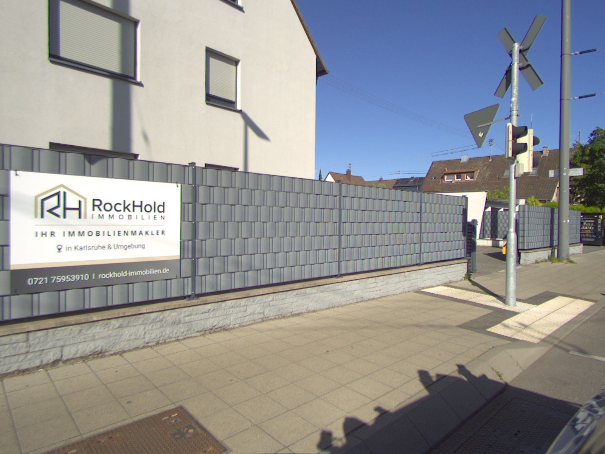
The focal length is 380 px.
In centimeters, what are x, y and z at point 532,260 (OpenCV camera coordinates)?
(743, 103, 1240)

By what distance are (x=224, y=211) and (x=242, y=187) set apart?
0.40 m

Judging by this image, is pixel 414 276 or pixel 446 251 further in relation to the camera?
pixel 446 251

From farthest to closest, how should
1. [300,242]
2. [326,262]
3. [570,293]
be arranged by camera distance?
[570,293]
[326,262]
[300,242]

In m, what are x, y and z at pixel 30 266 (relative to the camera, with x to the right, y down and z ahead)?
(-2.35, 0.32, 3.17)

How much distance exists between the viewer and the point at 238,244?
4618 millimetres

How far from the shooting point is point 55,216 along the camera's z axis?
128 inches

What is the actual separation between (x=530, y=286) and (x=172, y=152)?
872cm

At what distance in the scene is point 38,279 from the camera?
124 inches

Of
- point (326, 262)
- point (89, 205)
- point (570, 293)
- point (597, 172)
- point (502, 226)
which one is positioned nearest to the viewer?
point (89, 205)

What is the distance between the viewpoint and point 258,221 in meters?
4.82

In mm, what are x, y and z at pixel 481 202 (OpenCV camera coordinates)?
(9613, -1257, 20520)

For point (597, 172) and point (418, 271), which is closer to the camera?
point (418, 271)

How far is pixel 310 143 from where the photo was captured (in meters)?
12.7

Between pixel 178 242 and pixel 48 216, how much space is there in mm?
1252

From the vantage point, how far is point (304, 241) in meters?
5.40

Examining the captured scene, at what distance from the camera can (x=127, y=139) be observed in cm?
821

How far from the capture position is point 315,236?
5.58 metres

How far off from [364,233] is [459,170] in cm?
5305

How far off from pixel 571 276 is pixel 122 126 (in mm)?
11563

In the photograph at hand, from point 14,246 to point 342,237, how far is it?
4.19 metres

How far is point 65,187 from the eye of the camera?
10.8 ft
